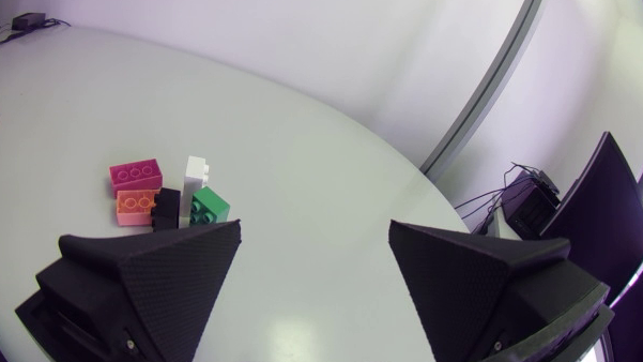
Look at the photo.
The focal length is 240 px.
(1) How far away from the viewer does pixel <209, 312> sit?
A) 8.0 centimeters
B) 15.5 centimeters
Solution: A
(2) How far away from the viewer does pixel <192, 317> sit?
A) 10.5 centimeters
B) 16.6 centimeters
C) 6.7 centimeters
Solution: C
(3) How far away from the viewer does pixel <321, 161> sit?
A) 46.0 centimeters
B) 11.6 centimeters
C) 23.1 centimeters
Solution: A
(4) How far away from the viewer does pixel <391, 197> sit?
A) 47.4 centimeters
B) 72.8 centimeters
Solution: A
